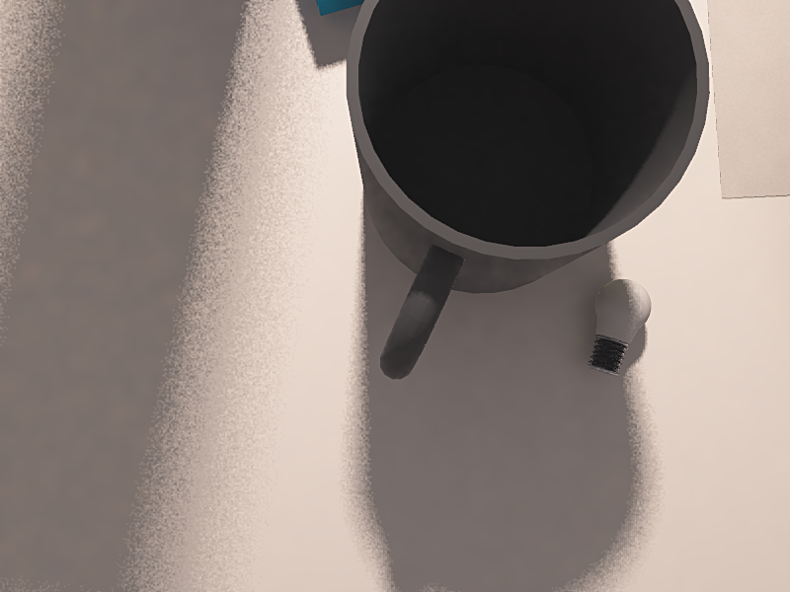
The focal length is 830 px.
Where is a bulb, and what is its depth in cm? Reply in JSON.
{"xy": [617, 323], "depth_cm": 28.8}
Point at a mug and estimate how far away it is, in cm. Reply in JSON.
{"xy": [515, 136], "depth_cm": 30.6}
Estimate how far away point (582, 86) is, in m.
0.283
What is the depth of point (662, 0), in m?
0.206
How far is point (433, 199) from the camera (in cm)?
30.4
